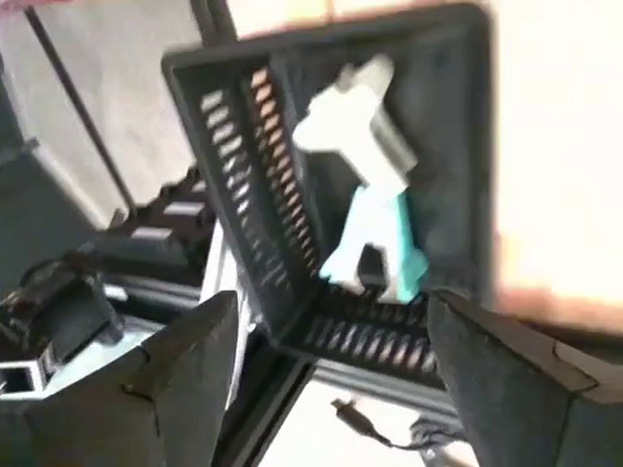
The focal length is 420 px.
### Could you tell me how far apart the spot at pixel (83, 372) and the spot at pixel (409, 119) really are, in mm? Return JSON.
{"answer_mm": 385}

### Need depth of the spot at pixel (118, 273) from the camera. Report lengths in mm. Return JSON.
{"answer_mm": 368}

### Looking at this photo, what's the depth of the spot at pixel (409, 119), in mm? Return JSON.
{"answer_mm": 183}

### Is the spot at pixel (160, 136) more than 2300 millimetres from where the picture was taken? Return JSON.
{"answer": false}

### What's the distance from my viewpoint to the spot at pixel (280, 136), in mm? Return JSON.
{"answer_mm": 205}

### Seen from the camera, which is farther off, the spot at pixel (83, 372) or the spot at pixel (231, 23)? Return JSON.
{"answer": "spot at pixel (83, 372)"}

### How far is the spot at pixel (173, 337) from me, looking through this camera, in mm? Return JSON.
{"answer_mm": 76}

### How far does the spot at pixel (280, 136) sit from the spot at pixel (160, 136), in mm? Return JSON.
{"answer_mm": 1153}

